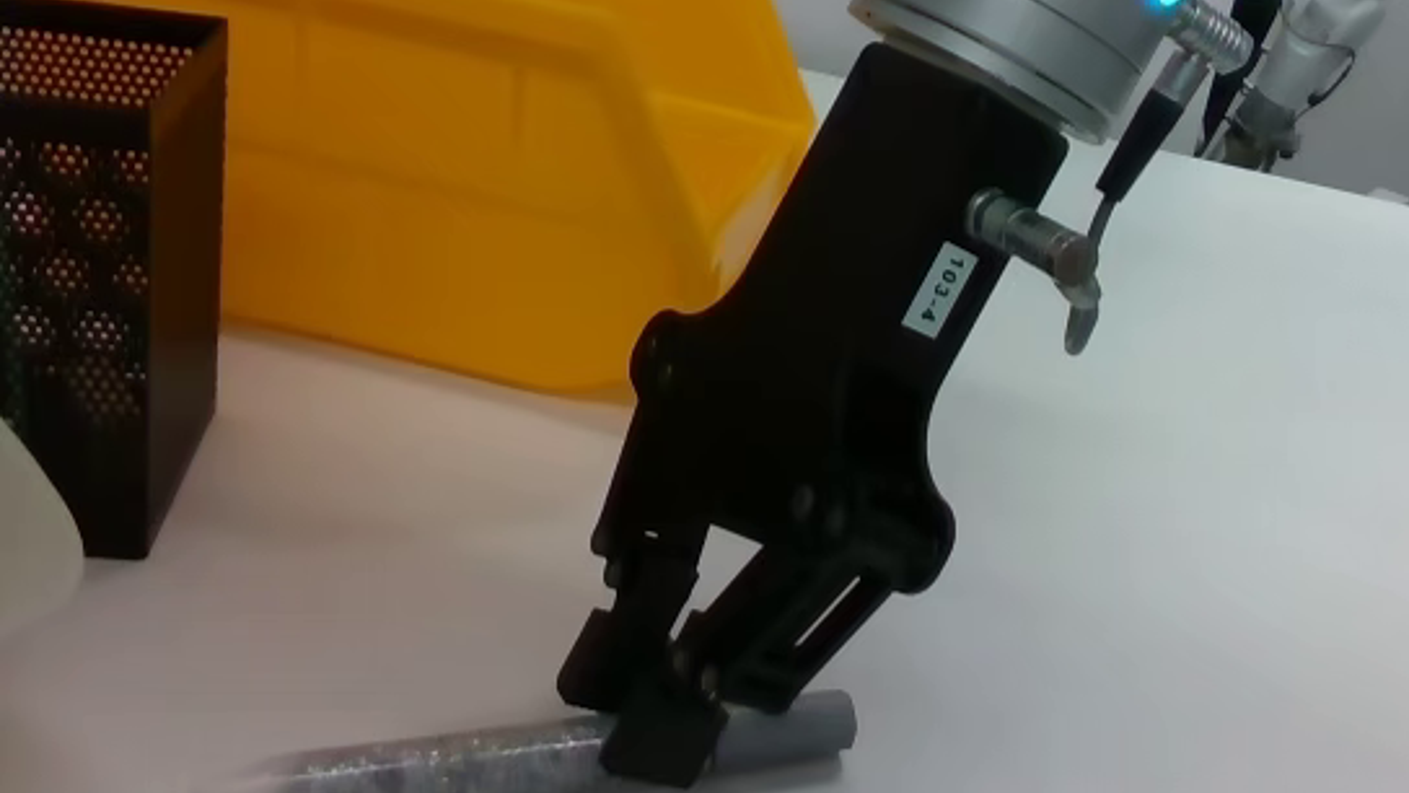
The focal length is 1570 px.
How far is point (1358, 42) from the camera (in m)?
1.951
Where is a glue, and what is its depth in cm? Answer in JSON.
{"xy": [441, 770], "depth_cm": 30.0}
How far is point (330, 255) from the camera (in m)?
0.456
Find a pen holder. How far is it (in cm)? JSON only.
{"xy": [94, 270], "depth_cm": 33.7}
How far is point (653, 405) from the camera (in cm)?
30.3
